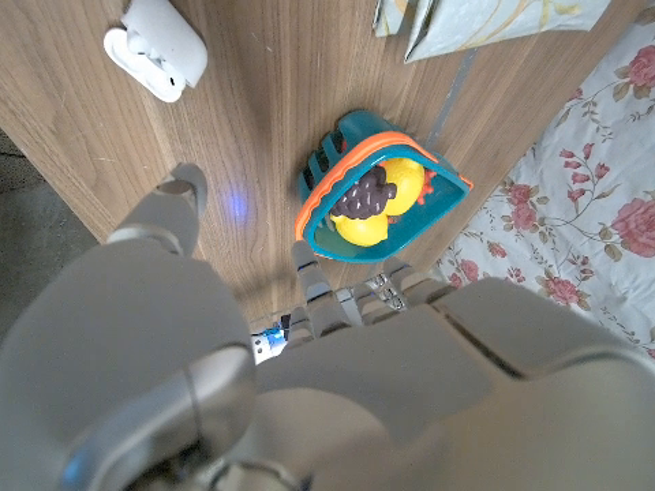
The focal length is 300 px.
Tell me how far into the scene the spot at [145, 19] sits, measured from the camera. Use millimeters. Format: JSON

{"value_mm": 193}

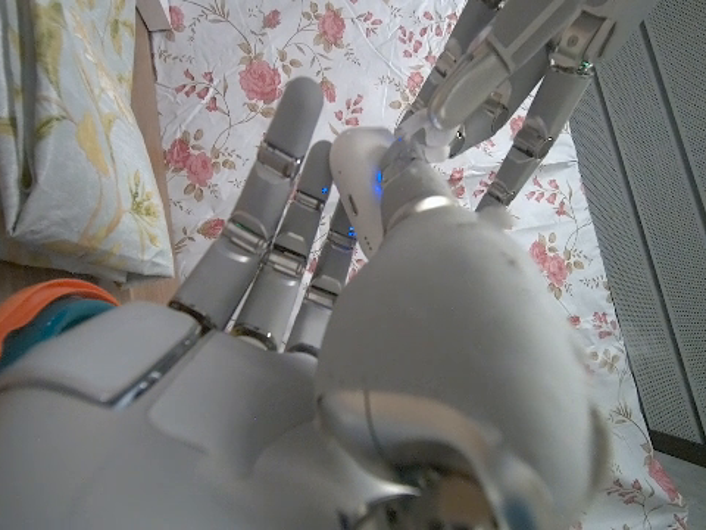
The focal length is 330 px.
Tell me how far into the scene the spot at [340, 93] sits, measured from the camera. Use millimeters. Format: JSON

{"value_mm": 671}

